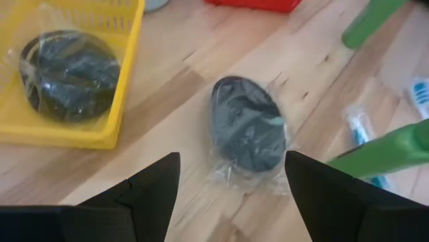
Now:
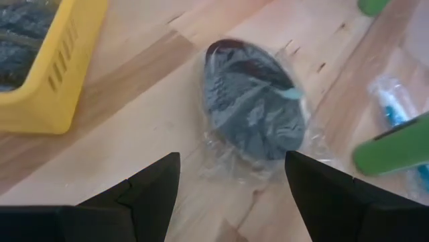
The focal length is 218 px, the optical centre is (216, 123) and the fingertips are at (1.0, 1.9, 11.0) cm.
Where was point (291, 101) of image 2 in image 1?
[275, 126]
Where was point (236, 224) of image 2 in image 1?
[230, 217]
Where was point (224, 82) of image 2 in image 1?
[225, 112]
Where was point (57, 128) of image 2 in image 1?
[107, 144]
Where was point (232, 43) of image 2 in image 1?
[234, 79]
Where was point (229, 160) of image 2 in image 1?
[226, 171]
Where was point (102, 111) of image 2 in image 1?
[136, 131]
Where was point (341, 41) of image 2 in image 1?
[324, 72]
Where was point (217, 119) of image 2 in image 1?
[219, 140]
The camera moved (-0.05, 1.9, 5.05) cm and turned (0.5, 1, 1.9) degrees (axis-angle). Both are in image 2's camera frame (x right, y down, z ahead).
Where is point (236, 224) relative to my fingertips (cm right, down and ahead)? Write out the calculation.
Same point in image 1: (230, 217)
Lens distortion: small
Without the rotation = (230, 217) rotated by (-0.5, -1, -1.9) degrees = (229, 219)
Disparity in x = 229 - 236 = -7 px, too small to triangulate
Depth: about 12.0 cm
Right of the camera = (x - centre x) * depth / focal length = (236 - 216) * 12.0 / 218 = 1.1 cm
Down from the camera = (y - centre y) * depth / focal length = (224 - 123) * 12.0 / 218 = 5.6 cm
Offset = (right, down, depth) - fingertips = (1.1, 5.6, 12.0) - (1.0, 1.9, 11.0) = (0.1, 3.7, 1.0) cm
Between the fingers? no
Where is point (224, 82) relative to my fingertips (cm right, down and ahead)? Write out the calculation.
Same point in image 1: (225, 112)
Lens distortion: small
Without the rotation = (225, 112) rotated by (-0.5, -1, -1.9) degrees = (221, 114)
Disparity in y = 114 - 82 = 32 px
Pixels from centre = 114 - 123 = -9 px
Depth = (focal length * move down - pixels from centre * move ahead) / disparity = (218 * 1.9 - (-9) * 5.05) / 32 = (414.2 - (-45.45)) / 32 = 459.65 / 32 = 14.4 cm
Right of the camera = (x - centre x) * depth / focal length = (224 - 216) * 14.4 / 218 = 0.5 cm
Down from the camera = (y - centre y) * depth / focal length = (82 - 123) * 14.4 / 218 = -2.7 cm
Offset = (right, down, depth) - fingertips = (0.5, -2.7, 14.4) - (1.0, 1.9, 11.0) = (-0.5, -4.6, 3.4) cm
Between the fingers? no
